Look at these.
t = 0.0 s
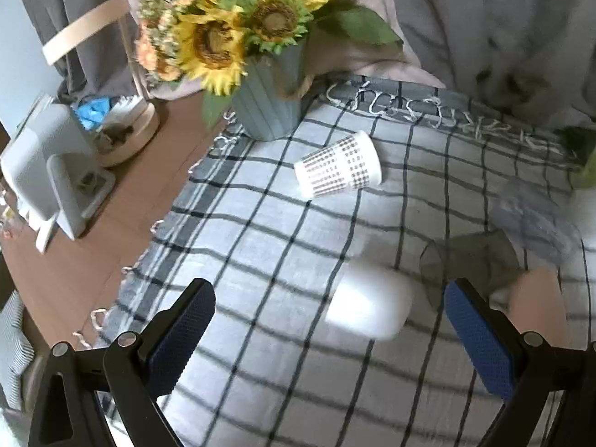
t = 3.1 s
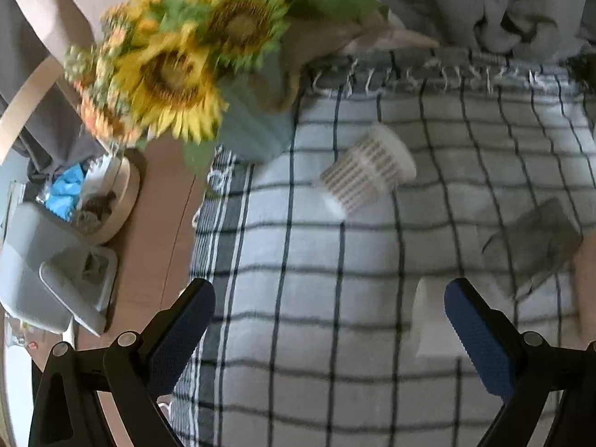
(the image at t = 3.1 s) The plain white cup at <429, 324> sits 178 millimeters from the camera.
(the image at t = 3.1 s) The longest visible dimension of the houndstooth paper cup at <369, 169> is 94 millimeters.
